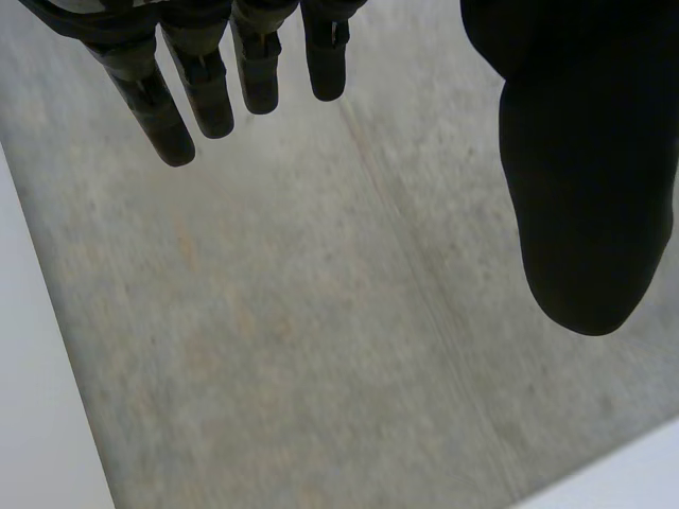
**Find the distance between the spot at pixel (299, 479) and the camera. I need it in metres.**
0.636 m

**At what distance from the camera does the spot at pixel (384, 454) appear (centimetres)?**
65.5 cm

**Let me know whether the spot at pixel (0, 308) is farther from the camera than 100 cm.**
no

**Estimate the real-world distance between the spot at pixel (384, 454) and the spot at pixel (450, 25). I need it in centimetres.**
78.1 cm

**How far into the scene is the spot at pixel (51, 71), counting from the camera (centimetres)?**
70.9 cm

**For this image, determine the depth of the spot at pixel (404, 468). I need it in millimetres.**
655 mm

